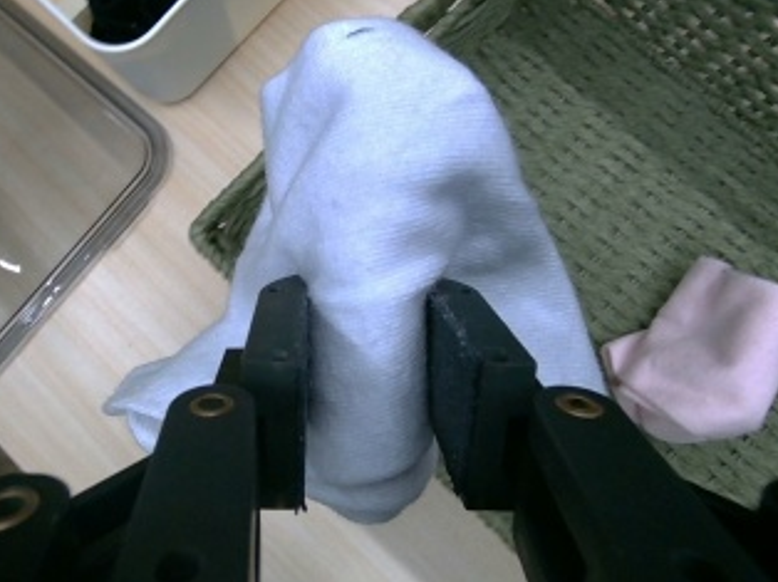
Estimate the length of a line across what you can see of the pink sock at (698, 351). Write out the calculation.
Physical size ~ 9.0 cm
Opposite edges: (662, 439), (733, 270)
Apparent size = sqrt((733 - 662)**2 + (439 - 270)**2) = 183 px
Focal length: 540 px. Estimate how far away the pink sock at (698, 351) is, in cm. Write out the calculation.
Distance from the camera = focal length * physical size / apparent size = 540 * 9.0 / 183 = 26.6 cm
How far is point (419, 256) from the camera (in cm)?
9.2
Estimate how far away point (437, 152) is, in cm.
8.8
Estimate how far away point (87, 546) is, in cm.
6.2
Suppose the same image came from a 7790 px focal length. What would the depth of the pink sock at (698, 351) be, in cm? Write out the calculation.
Distance from the camera = focal length * physical size / apparent size = 7790 * 9.0 / 183 = 383.1 cm
